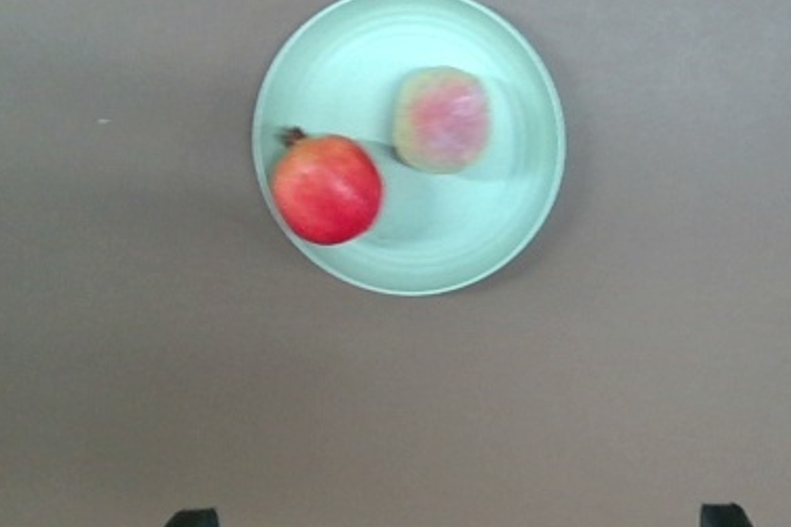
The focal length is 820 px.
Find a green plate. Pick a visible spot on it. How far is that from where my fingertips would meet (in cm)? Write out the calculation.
Where the fingertips would meet: at (461, 521), depth ≈ 16.4 cm
Green plate: at (447, 244), depth ≈ 62.6 cm
Forward = object depth - fingertip depth = 62.6 - 16.4 = 46.2 cm
Right of the fingertips ≈ -4.1 cm
Down from the fingertips ≈ -4.5 cm
Straight-line distance = √(forward² + right² + down²) = √(46.2² + (-4.1)² + (-4.5)²) = 46.6 cm
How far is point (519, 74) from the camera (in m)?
0.60
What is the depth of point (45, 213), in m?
0.62
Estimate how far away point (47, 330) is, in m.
0.64
